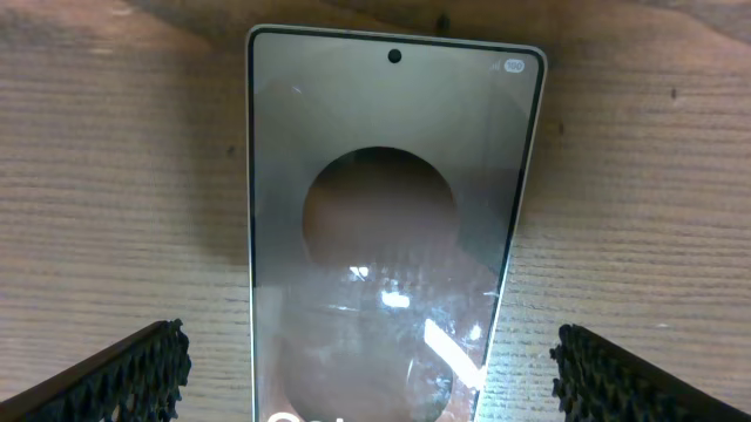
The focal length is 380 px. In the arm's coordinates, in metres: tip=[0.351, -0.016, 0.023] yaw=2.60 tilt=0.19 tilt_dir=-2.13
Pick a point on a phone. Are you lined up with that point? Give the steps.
Phone: at (392, 116)
Where the gripper would land: (374, 296)
Gap right in the image ≈ 0.004 m
Gap up in the image ≈ 0.055 m
Image right, in the arm's axes = (cos(yaw), sin(yaw)) = (cos(2.60), sin(2.60)) = (-0.857, 0.516)
Image up, in the arm's axes = (-sin(yaw), cos(yaw)) = (-0.516, -0.857)
Move = gap right · image right + gap up · image up = 0.004 · (-0.857, 0.516) + 0.055 · (-0.516, -0.857) = (-0.032, -0.045) m
New position = tip + move = (0.351, -0.016) + (-0.032, -0.045) = (0.319, -0.061) m
Length of the move = √((-0.032)² + (-0.045)²) = 0.055 m
Lined up (within 0.02 m)? 0.055 ≥ 0.02, so no
